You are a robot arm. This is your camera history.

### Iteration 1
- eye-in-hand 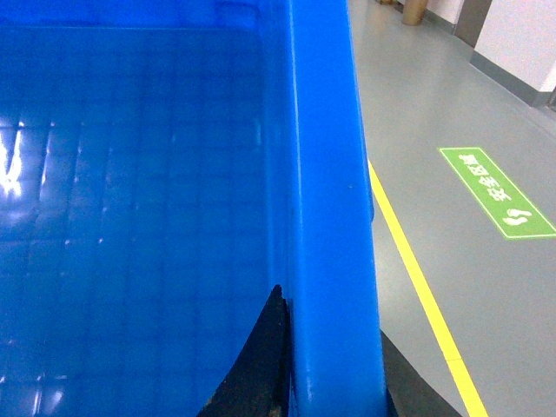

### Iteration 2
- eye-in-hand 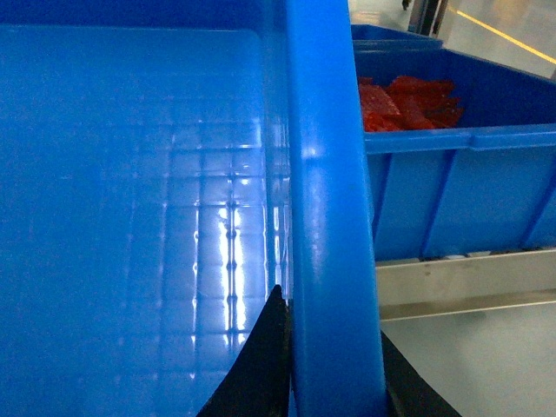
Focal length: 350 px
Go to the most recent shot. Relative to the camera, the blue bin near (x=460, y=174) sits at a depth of 0.352 m.
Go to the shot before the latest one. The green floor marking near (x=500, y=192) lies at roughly 1.790 m from the camera.
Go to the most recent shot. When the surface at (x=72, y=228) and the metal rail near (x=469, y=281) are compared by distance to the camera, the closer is the surface at (x=72, y=228).
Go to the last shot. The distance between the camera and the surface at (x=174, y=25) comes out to 0.268 m.
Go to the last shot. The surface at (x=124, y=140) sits 0.242 m from the camera.
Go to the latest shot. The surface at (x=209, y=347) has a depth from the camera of 0.203 m.
